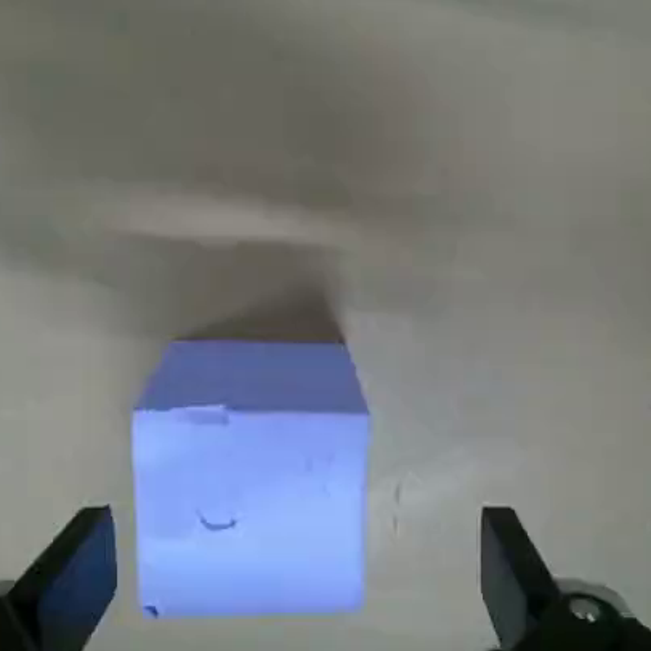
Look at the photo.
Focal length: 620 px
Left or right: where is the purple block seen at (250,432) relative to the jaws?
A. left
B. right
A
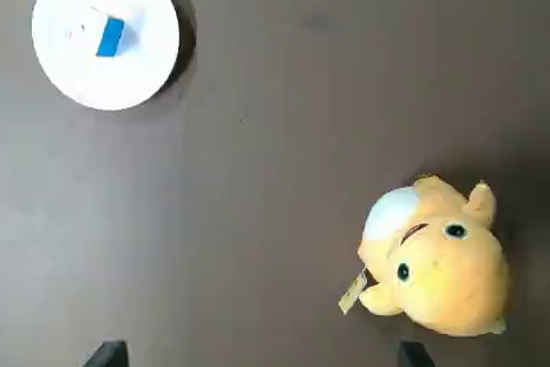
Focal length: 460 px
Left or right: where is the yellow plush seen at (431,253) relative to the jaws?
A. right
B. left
A
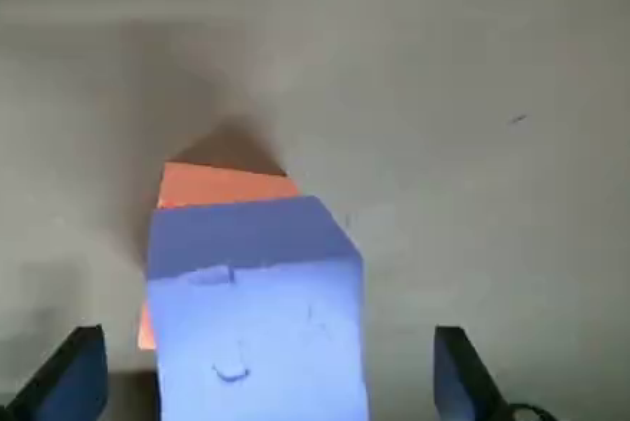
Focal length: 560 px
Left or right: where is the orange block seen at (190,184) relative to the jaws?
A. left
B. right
A
